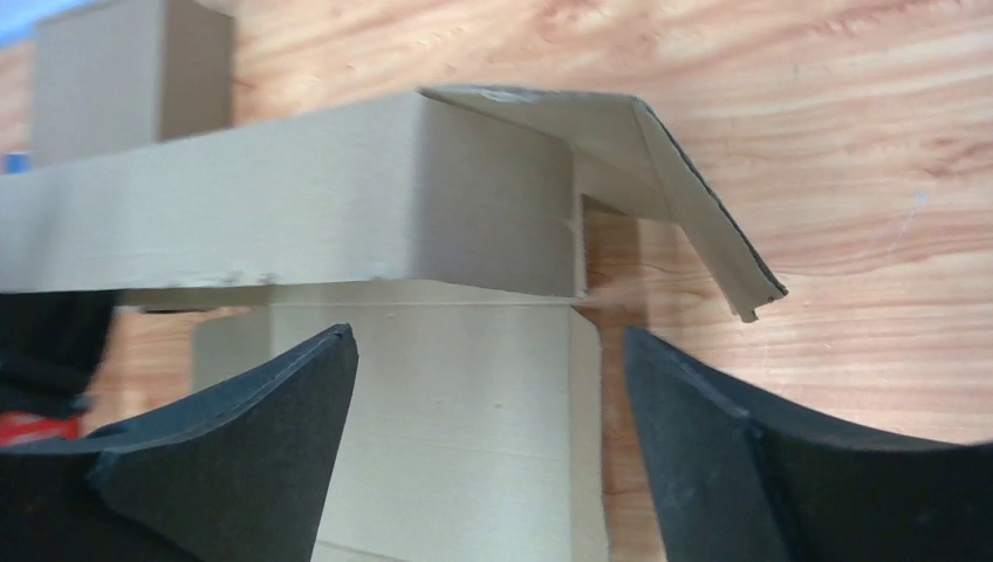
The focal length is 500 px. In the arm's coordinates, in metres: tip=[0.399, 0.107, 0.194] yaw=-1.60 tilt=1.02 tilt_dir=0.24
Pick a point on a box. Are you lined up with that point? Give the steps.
Box: at (377, 213)
Spot straight below the gripper: (600, 330)
Offset right in the picture ≈ -0.023 m
Offset up in the picture ≈ 0.037 m
Picture right, in the arm's axes = (cos(yaw), sin(yaw)) = (cos(-1.60), sin(-1.60)) = (-0.029, -1.000)
Picture up, in the arm's axes = (-sin(yaw), cos(yaw)) = (1.000, -0.029)
Move = offset right * picture right + offset up * picture up = -0.023 * (-0.029, -1.000) + 0.037 * (1.000, -0.029) = (0.038, 0.022) m
New position = tip + move = (0.399, 0.107) + (0.038, 0.022) = (0.437, 0.129) m
Distance to move = sqrt(0.038^2 + 0.022^2) = 0.044 m
Lined up (within 0.02 m)? 0.044 >= 0.02, so no
